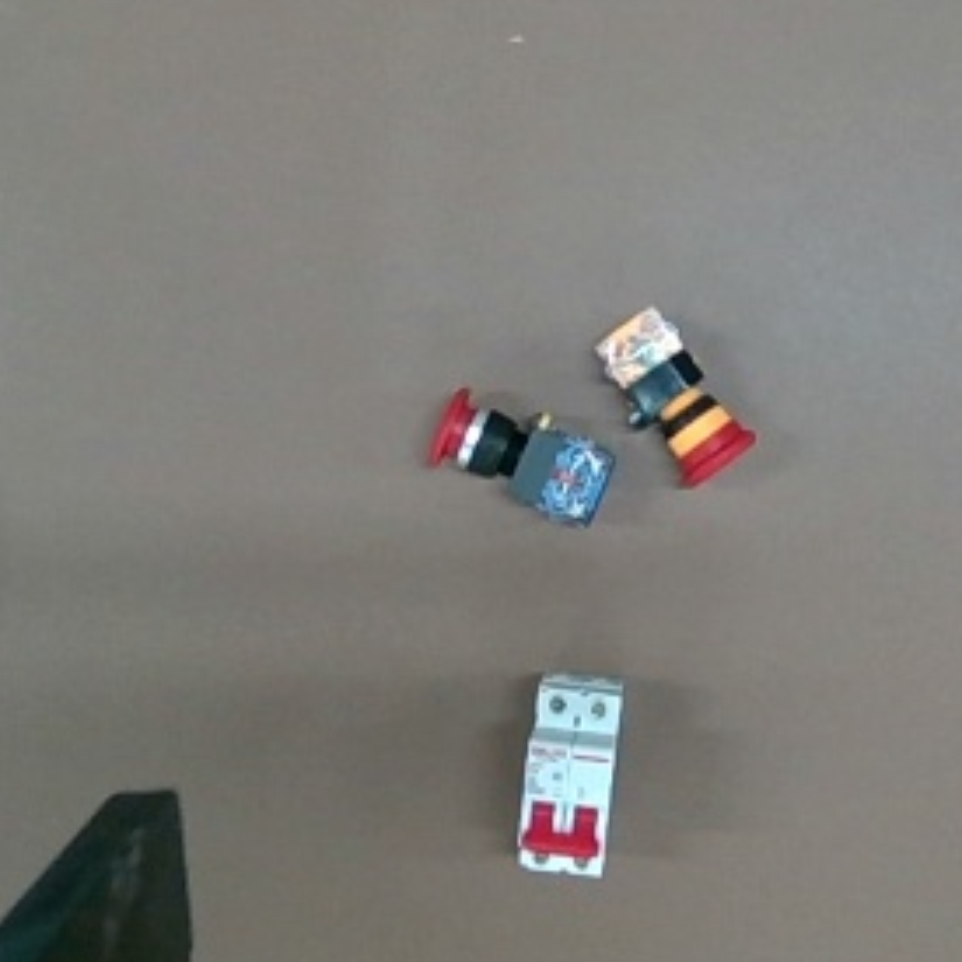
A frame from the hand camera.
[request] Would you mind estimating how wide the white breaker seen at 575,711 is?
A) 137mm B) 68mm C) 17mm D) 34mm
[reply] D
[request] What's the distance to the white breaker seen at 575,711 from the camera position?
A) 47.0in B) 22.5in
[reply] B
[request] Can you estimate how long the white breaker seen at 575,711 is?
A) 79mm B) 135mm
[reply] A
